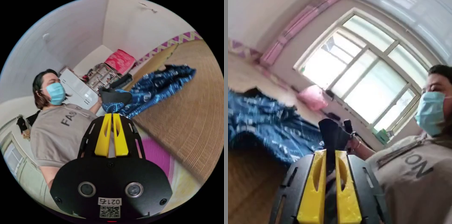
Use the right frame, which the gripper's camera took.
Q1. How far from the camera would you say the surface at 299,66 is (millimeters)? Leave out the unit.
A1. 2060

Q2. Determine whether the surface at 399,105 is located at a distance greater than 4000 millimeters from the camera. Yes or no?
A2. No.

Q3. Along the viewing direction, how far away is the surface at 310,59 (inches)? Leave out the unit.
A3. 83.5

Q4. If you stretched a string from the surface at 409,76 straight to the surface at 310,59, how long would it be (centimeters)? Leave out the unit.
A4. 182.1

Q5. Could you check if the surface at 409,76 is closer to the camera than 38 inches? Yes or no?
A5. No.

